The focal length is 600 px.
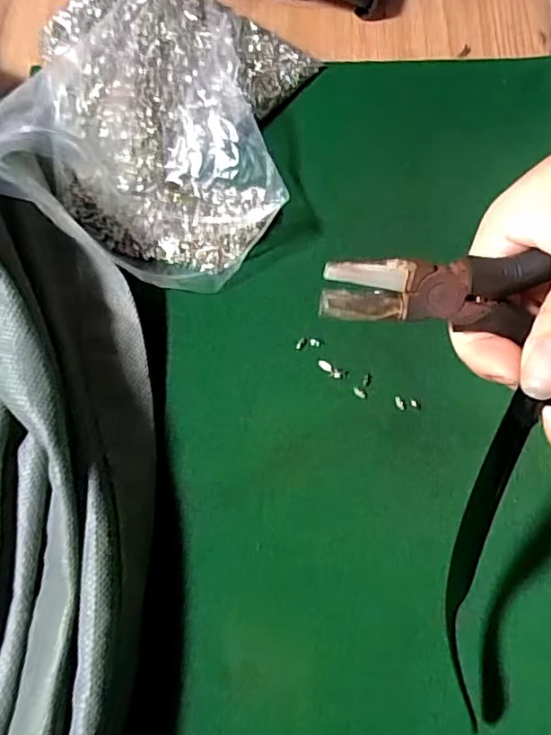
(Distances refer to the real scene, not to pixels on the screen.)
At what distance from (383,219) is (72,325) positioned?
15.6 centimetres

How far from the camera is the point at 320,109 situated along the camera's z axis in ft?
1.06

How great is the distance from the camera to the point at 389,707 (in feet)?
0.83

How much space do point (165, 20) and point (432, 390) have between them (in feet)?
0.79

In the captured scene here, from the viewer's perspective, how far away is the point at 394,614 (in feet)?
0.86

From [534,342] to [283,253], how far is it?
0.17 m

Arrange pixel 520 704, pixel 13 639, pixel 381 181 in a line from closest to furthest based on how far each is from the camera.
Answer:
pixel 520 704, pixel 13 639, pixel 381 181

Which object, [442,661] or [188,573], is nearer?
[442,661]

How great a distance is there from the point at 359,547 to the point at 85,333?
155 millimetres

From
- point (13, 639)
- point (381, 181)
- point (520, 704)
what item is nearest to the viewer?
point (520, 704)

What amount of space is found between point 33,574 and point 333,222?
201mm

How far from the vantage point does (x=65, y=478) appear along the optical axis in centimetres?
26.0

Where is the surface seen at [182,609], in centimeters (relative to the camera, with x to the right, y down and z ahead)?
(-3.3, 9.9, 28.4)

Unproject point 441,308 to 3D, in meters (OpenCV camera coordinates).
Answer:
(0.054, -0.020, 0.181)

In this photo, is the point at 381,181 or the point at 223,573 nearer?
the point at 223,573

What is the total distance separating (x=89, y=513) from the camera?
263 mm

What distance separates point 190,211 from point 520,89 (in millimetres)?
195

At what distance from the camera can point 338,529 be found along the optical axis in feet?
0.90

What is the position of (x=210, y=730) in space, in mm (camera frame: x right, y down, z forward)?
(-20, 141, 270)

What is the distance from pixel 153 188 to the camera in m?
0.32

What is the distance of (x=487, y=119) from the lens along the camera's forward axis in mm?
303

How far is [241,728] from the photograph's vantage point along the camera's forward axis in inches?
10.50
